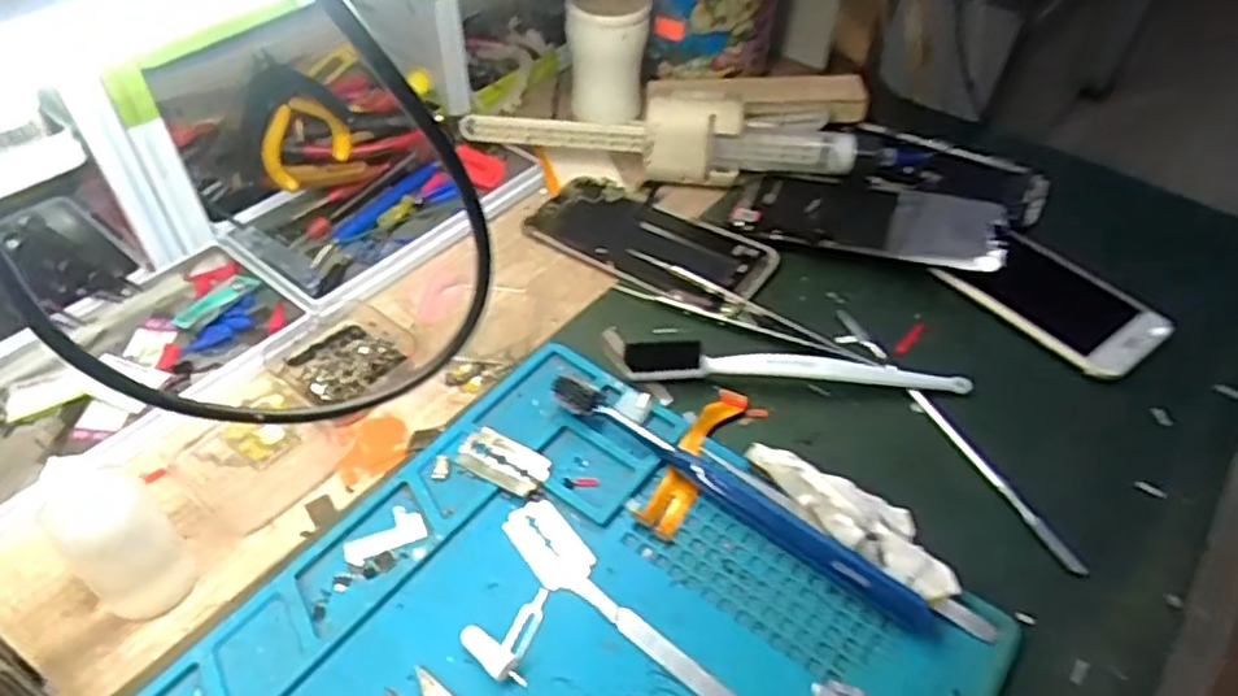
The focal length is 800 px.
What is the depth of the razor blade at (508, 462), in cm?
36.2
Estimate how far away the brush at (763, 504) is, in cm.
34.6
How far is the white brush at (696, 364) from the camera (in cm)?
40.0
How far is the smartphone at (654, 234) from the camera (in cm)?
47.8
